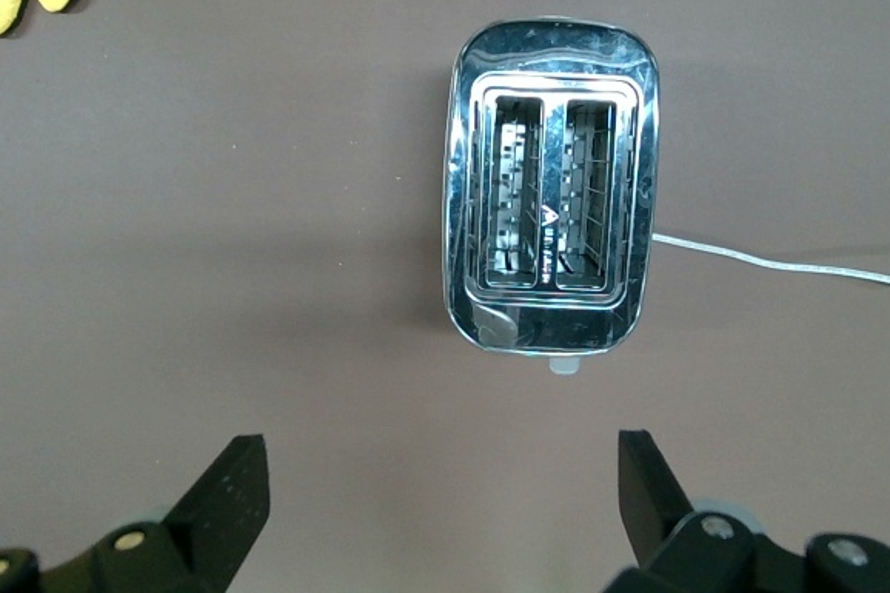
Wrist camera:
Query: Estimate the straight-line distance from the gripper tips to the cream toaster located at x=552, y=222.
1. 445 millimetres 2. 282 millimetres 3. 179 millimetres 4. 702 millimetres
Result: 2
